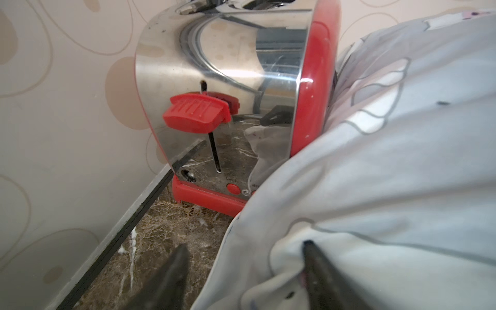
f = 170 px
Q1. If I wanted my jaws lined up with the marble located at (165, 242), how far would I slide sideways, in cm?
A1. left 9.9

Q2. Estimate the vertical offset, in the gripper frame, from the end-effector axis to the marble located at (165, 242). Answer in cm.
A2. down 9.9

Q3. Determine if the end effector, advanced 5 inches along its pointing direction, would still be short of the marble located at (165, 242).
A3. No.

